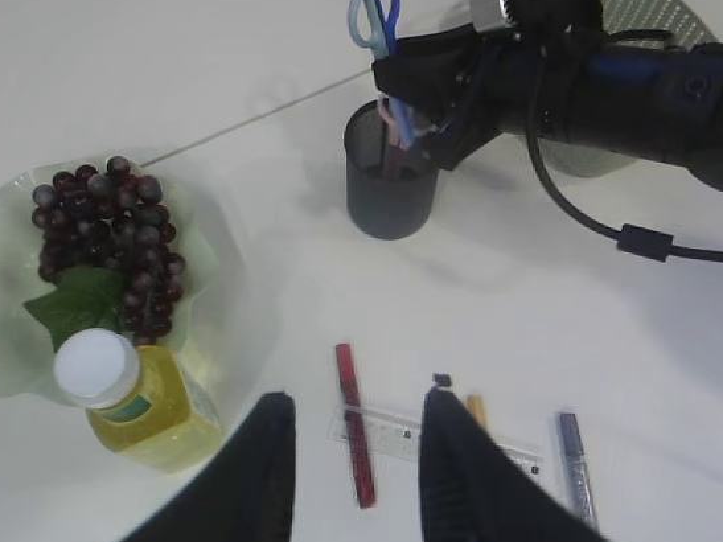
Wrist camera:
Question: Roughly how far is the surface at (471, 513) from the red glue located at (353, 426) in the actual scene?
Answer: 45.5 cm

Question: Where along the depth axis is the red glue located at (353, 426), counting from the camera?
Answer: 52.5 cm

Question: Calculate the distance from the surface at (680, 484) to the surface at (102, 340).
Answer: 44.2 cm

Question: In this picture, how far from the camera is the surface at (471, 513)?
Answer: 8.1 cm

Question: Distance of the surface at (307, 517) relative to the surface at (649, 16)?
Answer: 55.2 cm

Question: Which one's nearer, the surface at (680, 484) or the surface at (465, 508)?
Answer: the surface at (465, 508)

